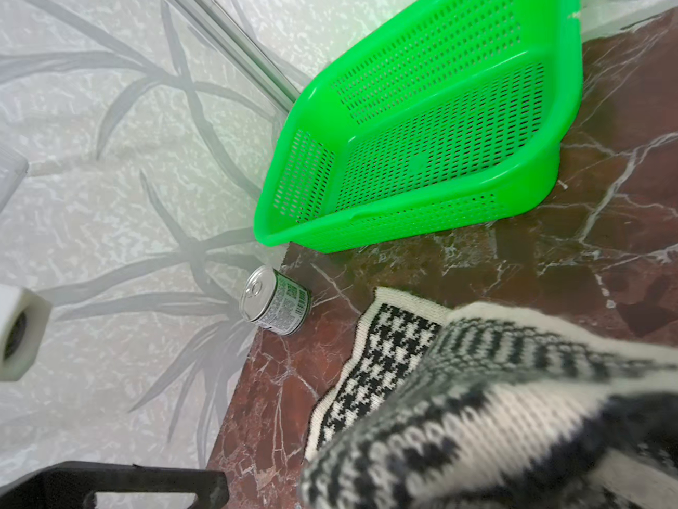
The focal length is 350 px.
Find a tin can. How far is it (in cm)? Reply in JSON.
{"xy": [274, 298], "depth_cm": 44.0}
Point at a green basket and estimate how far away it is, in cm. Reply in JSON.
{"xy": [419, 144], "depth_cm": 44.6}
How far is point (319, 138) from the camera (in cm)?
53.8
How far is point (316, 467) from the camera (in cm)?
7.7
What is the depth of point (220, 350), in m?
0.558
